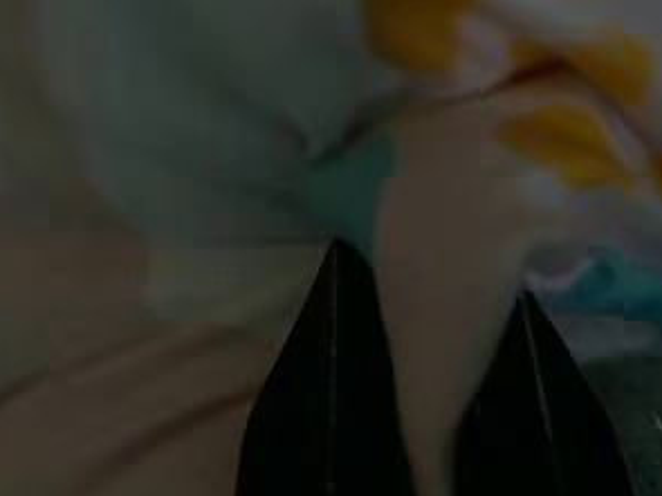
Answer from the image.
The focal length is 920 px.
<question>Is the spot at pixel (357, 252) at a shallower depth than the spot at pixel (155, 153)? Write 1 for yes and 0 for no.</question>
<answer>1</answer>
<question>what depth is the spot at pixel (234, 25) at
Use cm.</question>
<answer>Maybe 8.9 cm.</answer>
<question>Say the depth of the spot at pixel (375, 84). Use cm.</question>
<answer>It's 8.6 cm away.</answer>
